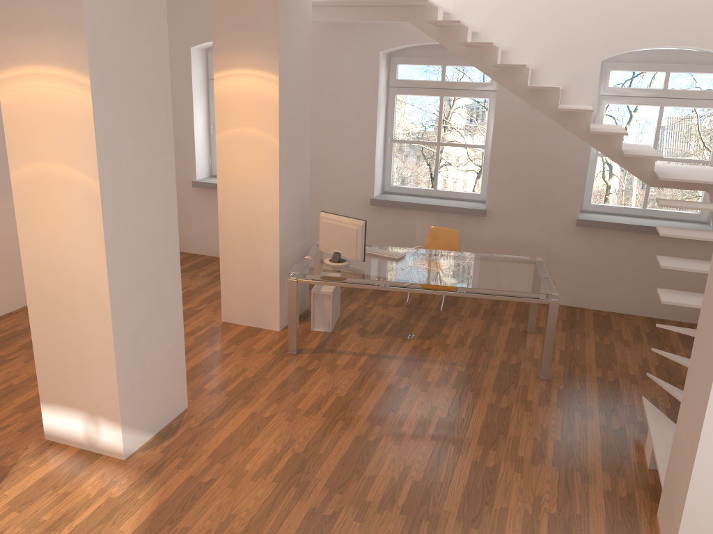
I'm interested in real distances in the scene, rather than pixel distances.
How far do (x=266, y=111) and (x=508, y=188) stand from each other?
2848 mm

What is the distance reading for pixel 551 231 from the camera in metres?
6.70

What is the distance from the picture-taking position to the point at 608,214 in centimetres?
678

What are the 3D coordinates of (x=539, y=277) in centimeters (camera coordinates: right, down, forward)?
(159, 9, 534)

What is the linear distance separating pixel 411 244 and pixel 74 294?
432cm

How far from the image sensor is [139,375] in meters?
3.93

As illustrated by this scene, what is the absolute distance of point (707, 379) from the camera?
2.89 meters

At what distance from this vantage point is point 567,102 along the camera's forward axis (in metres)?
6.31

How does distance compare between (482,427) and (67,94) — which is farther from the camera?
(482,427)

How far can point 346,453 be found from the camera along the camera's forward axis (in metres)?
4.04

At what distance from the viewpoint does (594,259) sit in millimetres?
6635

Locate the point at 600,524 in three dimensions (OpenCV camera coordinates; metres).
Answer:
(1.37, 1.45, 3.47)

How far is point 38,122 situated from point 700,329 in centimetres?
368

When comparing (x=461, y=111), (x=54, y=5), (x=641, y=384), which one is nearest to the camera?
(x=54, y=5)

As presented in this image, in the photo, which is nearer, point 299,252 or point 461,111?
point 299,252

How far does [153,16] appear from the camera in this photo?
3.62m

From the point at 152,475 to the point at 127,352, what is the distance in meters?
0.77

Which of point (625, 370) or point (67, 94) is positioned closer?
point (67, 94)

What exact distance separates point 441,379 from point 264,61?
3.05 metres

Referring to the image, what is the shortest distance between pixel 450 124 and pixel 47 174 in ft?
20.8

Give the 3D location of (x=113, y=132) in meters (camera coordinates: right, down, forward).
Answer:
(-1.35, -0.75, 3.43)

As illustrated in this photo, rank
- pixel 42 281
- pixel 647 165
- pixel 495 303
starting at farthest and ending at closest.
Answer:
1. pixel 495 303
2. pixel 647 165
3. pixel 42 281

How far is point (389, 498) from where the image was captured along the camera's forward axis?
3.63 metres
